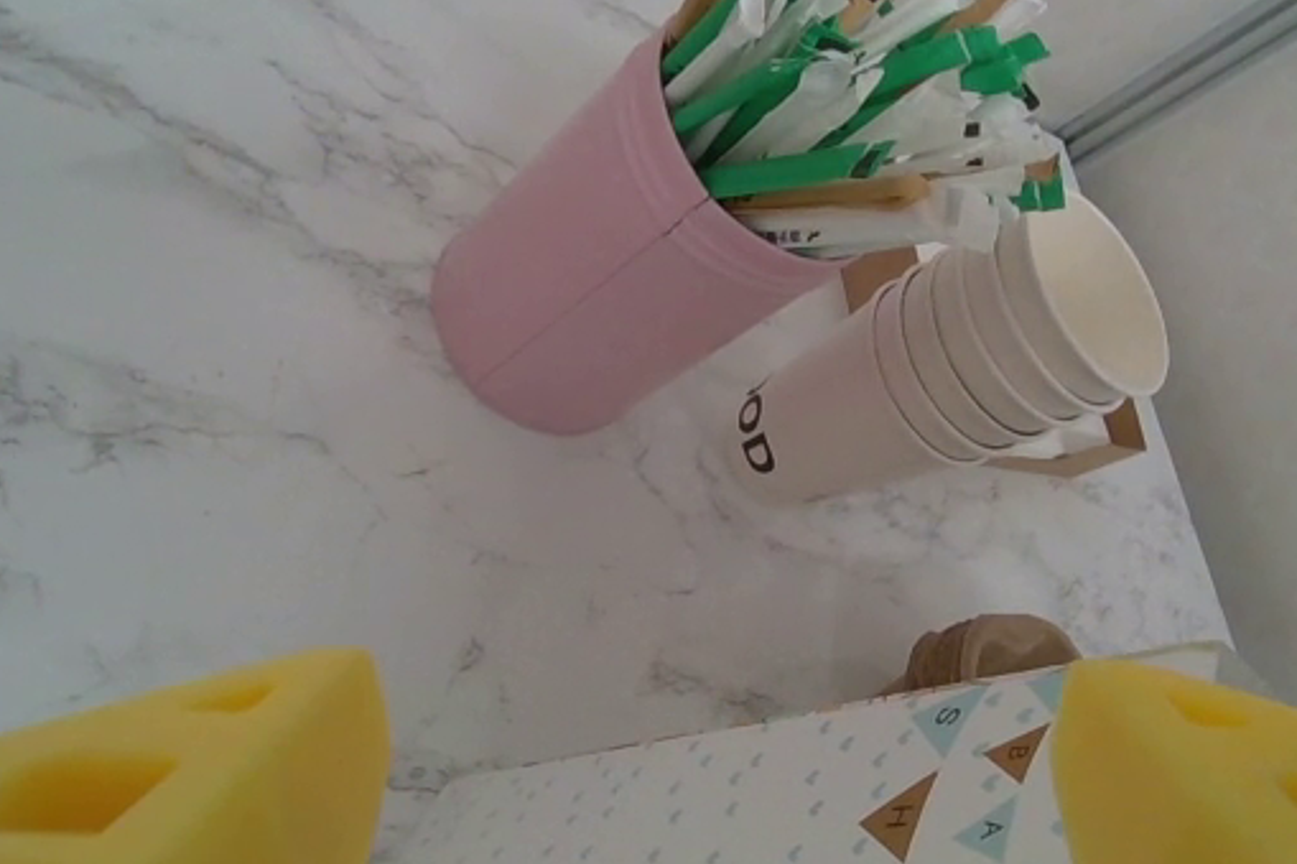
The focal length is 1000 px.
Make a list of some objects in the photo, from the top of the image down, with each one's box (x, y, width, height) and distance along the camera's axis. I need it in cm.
- pink metal bucket: [431, 36, 410, 397], 33.5 cm
- white paper cup: [994, 191, 173, 217], 37.0 cm
- brown cardboard holder: [843, 247, 304, 232], 59.1 cm
- white paper cup: [938, 250, 163, 173], 37.0 cm
- white paper cup: [915, 260, 137, 181], 37.4 cm
- white paper cup: [899, 265, 120, 186], 38.5 cm
- white paper cup: [869, 270, 120, 194], 39.8 cm
- white paper cup: [719, 303, 234, 199], 43.4 cm

